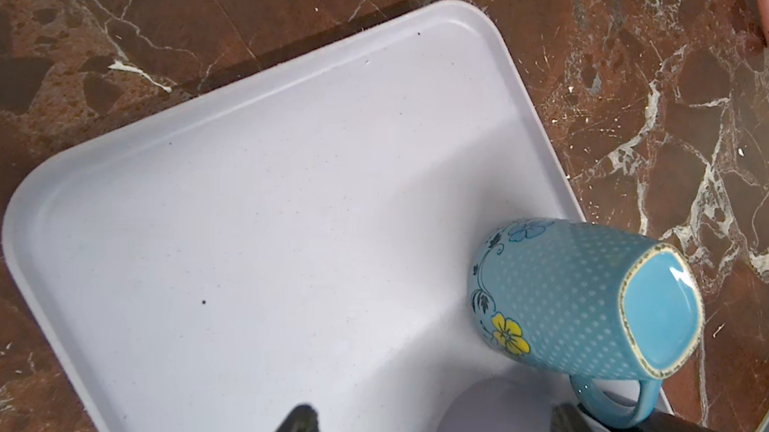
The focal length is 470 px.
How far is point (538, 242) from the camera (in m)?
0.248
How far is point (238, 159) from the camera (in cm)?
23.6
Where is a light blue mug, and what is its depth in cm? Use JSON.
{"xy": [584, 295], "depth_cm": 21.0}
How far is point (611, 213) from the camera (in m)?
0.346
